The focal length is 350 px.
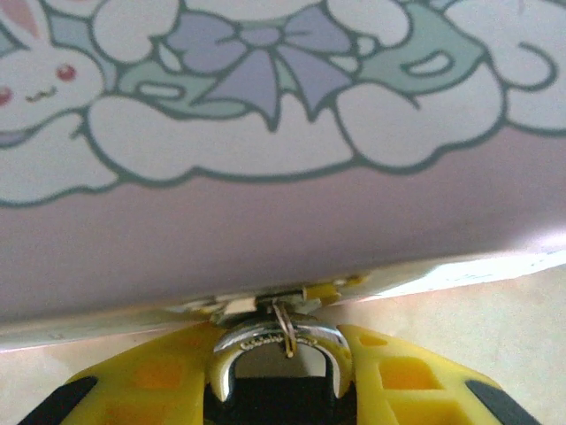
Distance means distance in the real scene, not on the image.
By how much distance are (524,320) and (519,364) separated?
1.2cm

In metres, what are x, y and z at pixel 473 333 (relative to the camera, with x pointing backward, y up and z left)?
(-0.099, -0.034, -0.056)

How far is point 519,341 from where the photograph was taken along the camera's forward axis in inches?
3.87

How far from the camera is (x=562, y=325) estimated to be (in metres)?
0.100

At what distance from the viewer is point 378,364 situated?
0.235ft

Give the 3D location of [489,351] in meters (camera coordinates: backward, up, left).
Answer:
(-0.097, -0.038, -0.060)

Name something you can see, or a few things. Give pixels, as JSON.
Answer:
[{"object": "pale-blue cartoon-printed tin", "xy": [265, 221]}, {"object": "padlock", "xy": [256, 337]}]

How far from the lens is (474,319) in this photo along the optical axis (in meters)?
0.100

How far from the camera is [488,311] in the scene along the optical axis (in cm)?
10.1

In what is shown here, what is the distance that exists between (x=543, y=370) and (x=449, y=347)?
0.086 ft

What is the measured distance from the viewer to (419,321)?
4.00 inches

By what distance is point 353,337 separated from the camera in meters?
0.081

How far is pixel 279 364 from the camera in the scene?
0.297ft
